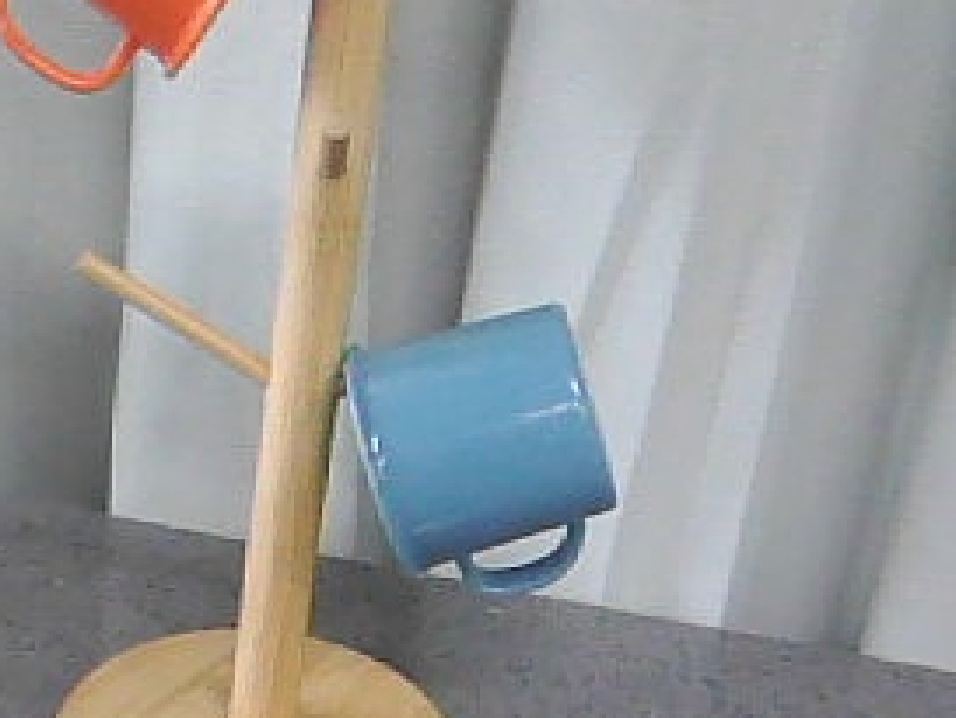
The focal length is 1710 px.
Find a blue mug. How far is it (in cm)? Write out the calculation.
Position in the image: (478, 429)
Edges: (371, 485), (596, 434)
Size in pixels = √((596 − 371)² + (485 − 434)²) = 231 px
Real size ≈ 6.7 cm
Depth = focal length × real size / size in pixels = 1710 × 6.7 / 231 = 49.6 cm
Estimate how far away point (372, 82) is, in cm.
46.7
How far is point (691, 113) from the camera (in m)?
0.599
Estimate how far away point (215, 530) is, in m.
0.707
